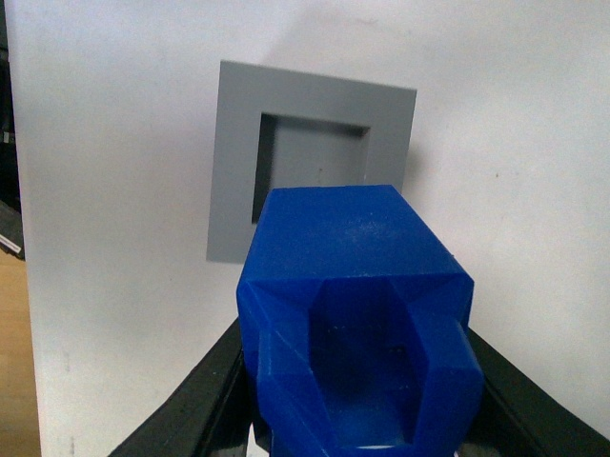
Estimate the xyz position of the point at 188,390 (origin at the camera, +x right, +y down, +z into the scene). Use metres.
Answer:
(-0.021, 0.028, 0.068)

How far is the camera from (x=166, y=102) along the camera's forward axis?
240 mm

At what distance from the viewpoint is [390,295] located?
2.83 inches

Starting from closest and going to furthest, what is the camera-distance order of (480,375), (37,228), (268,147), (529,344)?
(480,375) → (268,147) → (37,228) → (529,344)

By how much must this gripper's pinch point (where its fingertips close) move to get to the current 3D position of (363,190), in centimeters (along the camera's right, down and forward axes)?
(1.0, -3.5, 1.5)

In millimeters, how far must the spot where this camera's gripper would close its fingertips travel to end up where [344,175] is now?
107

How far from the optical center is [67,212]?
240 mm

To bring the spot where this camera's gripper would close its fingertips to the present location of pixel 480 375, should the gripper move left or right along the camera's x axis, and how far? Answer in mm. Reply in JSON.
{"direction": "right", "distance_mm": 21}

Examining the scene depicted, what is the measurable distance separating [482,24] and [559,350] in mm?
262

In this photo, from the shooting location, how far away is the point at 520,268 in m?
0.295

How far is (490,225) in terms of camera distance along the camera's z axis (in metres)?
0.285

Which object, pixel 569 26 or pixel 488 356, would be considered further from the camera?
pixel 569 26

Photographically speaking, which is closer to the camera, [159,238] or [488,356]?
[488,356]

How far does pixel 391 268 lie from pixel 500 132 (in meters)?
0.252

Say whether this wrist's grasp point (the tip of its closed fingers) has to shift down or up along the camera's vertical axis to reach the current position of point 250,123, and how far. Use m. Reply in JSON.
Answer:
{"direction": "up", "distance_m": 0.071}

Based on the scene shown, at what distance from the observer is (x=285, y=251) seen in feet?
0.265

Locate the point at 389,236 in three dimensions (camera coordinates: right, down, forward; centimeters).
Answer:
(1.9, 0.1, 8.6)

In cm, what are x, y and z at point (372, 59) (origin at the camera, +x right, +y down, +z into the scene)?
(4.5, -11.7, 25.3)

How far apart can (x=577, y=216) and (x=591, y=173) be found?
35 millimetres

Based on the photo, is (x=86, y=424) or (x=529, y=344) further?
(x=529, y=344)

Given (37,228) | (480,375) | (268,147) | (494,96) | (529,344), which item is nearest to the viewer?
(480,375)

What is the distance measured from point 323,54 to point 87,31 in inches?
5.74

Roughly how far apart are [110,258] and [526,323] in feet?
1.035

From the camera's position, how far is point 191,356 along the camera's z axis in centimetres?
26.4

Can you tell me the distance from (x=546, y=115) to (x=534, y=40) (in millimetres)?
54

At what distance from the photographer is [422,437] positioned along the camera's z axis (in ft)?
0.215

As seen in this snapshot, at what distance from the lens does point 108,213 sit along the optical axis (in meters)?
0.244
